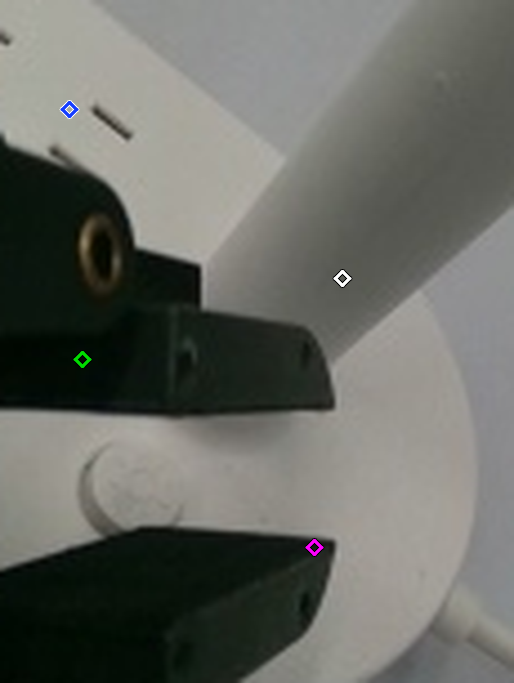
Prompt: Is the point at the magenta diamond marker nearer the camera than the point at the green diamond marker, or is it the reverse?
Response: the point at the green diamond marker

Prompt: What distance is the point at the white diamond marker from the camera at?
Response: 11 centimetres

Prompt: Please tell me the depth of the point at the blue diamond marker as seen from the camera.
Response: 16 centimetres

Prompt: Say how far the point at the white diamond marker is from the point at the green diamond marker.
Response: 5 centimetres

